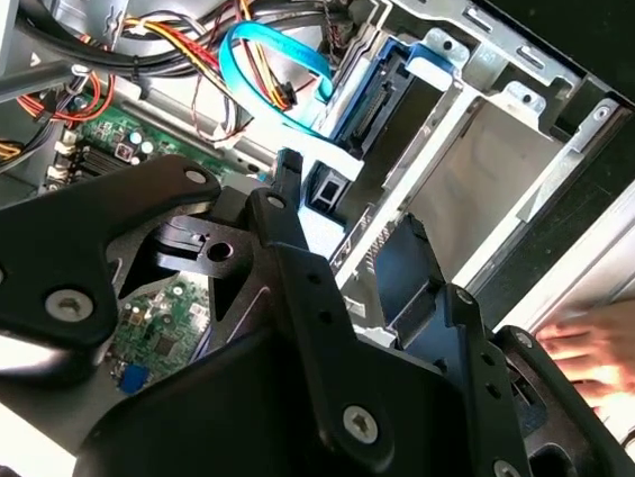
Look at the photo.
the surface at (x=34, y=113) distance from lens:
28 centimeters.
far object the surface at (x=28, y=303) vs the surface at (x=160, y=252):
The surface at (x=160, y=252).
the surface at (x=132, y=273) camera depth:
10 centimeters.
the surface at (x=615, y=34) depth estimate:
14 centimeters.
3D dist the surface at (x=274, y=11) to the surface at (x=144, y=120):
14 centimeters.
